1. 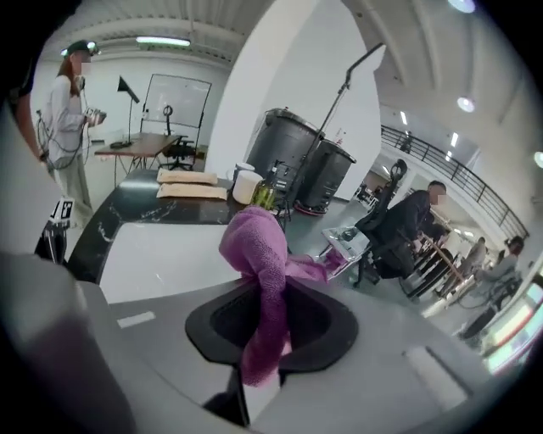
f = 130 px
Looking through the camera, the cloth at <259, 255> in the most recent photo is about 0.3 feet away.
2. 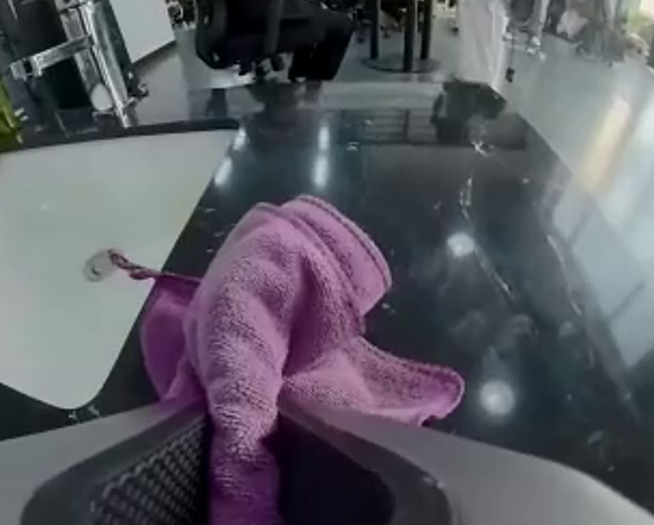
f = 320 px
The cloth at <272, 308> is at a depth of 0.3 feet.
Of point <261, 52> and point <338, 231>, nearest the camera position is point <338, 231>.
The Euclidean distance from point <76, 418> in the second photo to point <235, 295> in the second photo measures 0.3 feet.
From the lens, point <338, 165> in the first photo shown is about 5.2 feet away.
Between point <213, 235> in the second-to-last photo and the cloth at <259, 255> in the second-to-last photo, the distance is 0.9 feet.
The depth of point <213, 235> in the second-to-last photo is 1.0 feet.
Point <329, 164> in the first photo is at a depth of 5.0 feet.
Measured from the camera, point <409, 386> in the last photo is 0.4 feet away.
